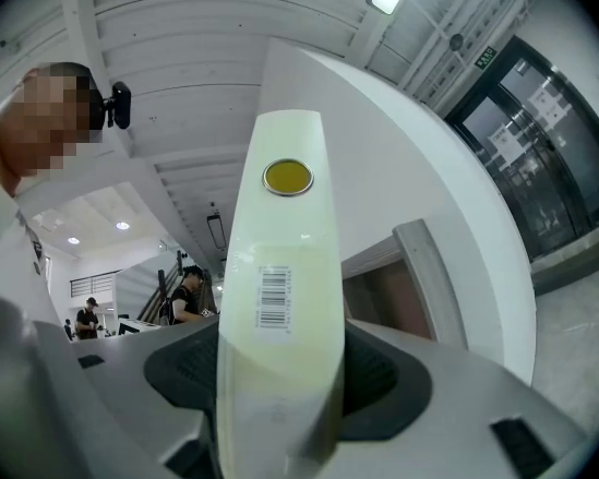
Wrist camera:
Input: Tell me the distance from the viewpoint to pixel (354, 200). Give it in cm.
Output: 55.9 cm
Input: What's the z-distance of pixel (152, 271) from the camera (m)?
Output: 3.590 m
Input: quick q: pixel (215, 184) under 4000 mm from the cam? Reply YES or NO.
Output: YES
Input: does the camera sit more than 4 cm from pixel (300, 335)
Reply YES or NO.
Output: YES
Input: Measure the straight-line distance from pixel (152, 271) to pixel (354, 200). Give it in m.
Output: 5.364 m
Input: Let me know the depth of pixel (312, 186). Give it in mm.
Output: 115 mm
